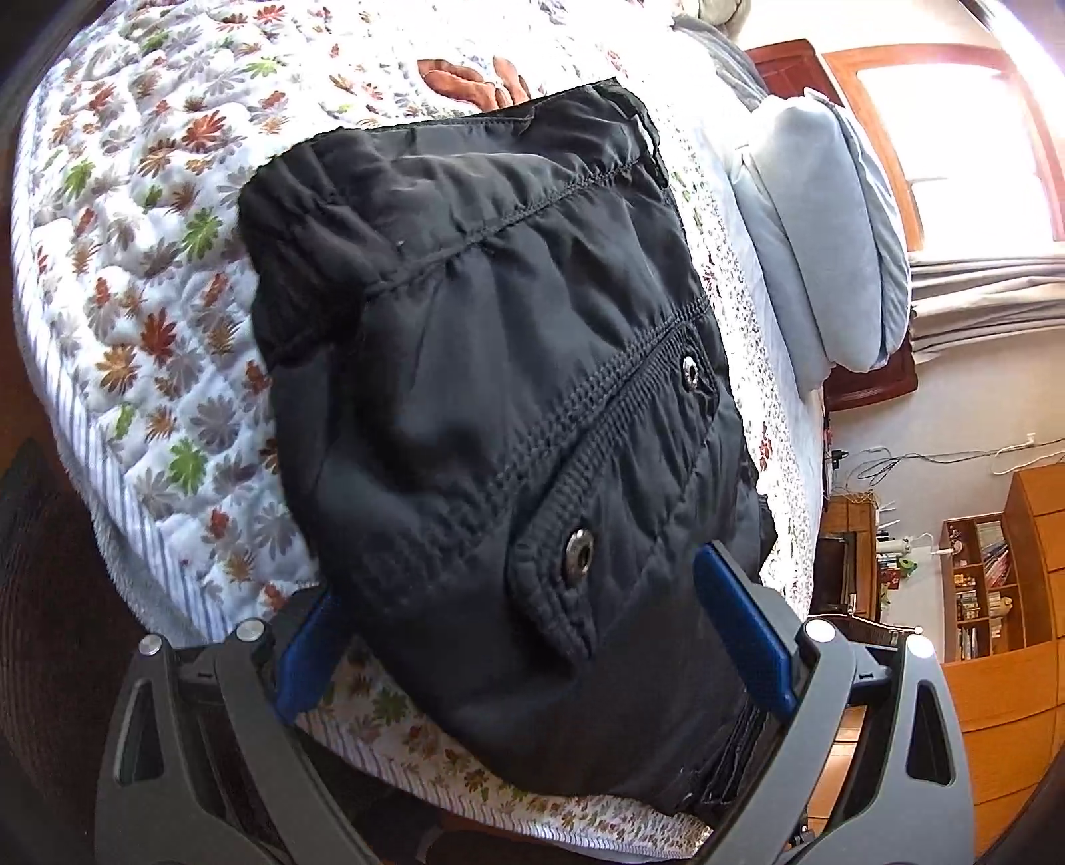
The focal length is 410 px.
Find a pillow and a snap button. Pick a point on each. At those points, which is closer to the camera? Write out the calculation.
Pillow: pixel (800, 154), depth: about 58.0 cm
Snap button: pixel (582, 545), depth: about 8.1 cm
Comparison: 8.1 < 58.0
Closer: snap button
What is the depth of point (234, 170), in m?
0.072
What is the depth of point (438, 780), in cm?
11.7
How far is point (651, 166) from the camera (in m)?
0.124
